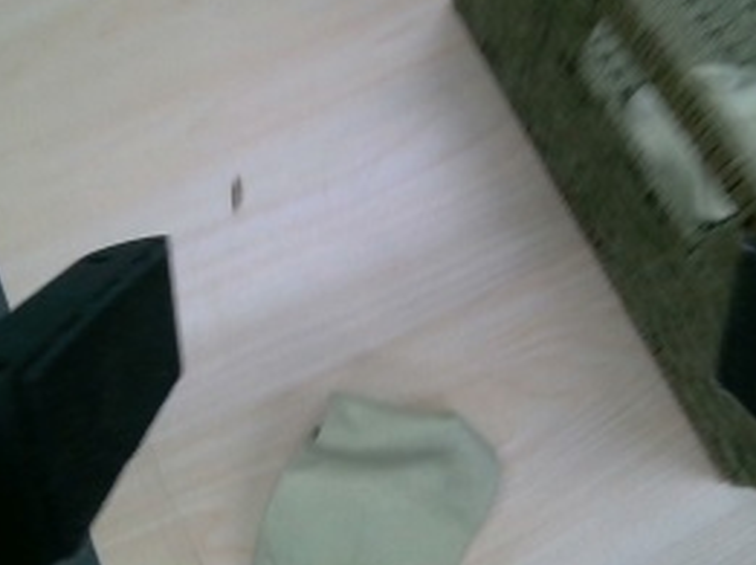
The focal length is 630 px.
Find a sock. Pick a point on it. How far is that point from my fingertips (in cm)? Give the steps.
Where the fingertips would meet: at (461, 278), depth ≈ 11.2 cm
Sock: at (386, 491), depth ≈ 25.2 cm
Ahead = object depth - fingertip depth = 25.2 - 11.2 = 14.0 cm
Right of the fingertips ≈ -1.8 cm
Down from the fingertips ≈ 8.8 cm
Straight-line distance = √(ahead² + right² + down²) = √(14.0² + (-1.8)² + 8.8²) = 16.6 cm
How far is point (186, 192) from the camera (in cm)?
28.9
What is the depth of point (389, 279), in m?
0.280
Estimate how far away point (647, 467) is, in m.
0.260
